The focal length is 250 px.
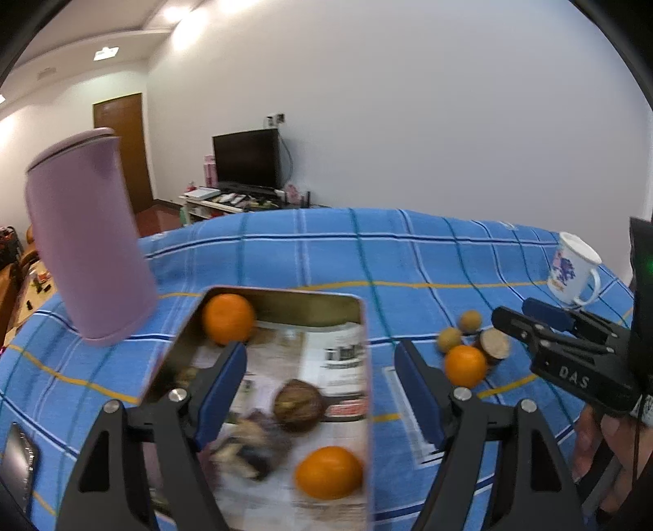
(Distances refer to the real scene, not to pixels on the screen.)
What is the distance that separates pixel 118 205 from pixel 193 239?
5.36 inches

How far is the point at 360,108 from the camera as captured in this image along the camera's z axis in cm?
117.6

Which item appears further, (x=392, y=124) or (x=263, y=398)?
(x=392, y=124)

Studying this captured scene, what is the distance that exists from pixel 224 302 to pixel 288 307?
6.0cm

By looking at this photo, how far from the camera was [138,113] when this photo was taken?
2464mm

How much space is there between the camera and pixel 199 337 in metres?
0.210

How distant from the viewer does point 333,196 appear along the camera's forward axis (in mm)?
1573

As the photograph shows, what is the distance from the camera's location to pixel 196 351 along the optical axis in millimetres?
206

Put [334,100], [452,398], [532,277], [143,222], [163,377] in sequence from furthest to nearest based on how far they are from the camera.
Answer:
[143,222]
[334,100]
[532,277]
[163,377]
[452,398]

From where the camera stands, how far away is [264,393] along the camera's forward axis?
181mm

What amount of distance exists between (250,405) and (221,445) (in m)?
0.055

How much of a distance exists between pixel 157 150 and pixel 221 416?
4.075 meters

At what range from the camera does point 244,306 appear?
8.46 inches

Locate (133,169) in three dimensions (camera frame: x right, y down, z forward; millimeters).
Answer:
(-2937, -1731, 2825)

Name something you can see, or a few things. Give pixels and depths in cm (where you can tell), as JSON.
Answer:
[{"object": "tin box", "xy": [360, 328]}, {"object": "brown round fruit", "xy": [298, 404], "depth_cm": 15.3}, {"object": "dark phone", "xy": [18, 461]}, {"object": "tall pink canister", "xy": [89, 244]}]

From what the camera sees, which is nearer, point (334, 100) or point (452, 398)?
point (452, 398)

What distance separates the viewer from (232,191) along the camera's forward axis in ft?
6.268

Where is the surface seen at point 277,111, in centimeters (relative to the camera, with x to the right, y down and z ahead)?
(-30.2, -120.0, 147.9)
